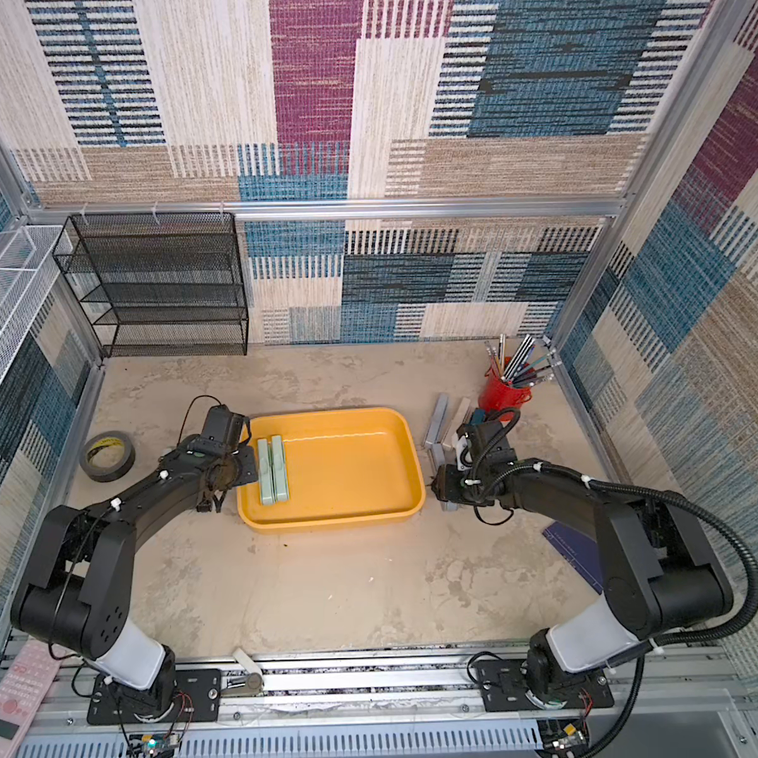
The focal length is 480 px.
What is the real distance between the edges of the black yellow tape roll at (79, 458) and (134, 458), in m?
0.115
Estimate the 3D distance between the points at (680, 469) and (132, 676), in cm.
94.9
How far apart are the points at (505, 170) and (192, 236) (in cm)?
64.2
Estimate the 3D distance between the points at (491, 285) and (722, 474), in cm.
58.7
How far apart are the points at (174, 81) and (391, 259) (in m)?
0.547
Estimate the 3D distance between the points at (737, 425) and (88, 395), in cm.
130.0
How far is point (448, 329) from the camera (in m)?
1.248
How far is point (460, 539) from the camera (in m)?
0.909
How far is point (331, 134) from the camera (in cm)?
86.1
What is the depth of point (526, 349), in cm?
102.8
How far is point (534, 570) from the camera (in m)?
0.872
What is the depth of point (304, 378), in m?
1.174
